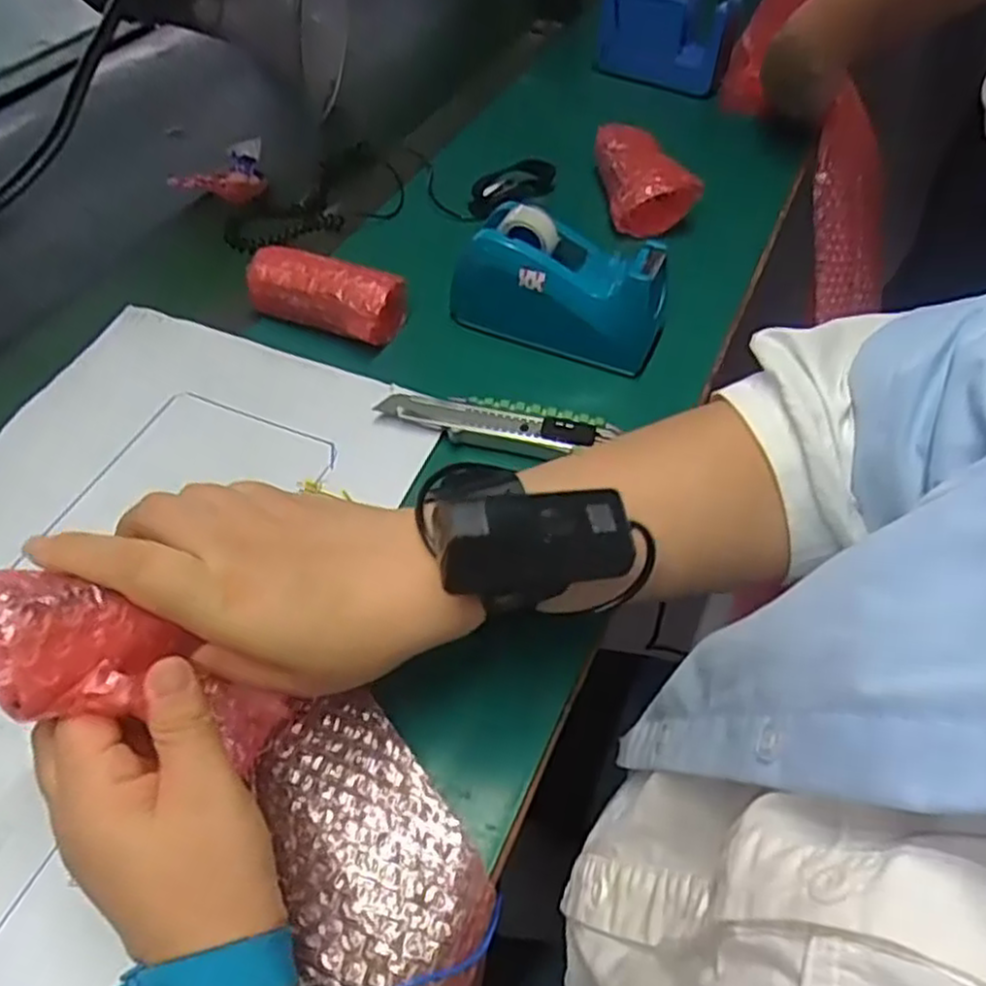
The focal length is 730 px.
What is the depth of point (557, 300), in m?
0.47
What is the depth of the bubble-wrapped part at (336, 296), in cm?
50.1
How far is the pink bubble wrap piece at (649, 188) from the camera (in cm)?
59.7
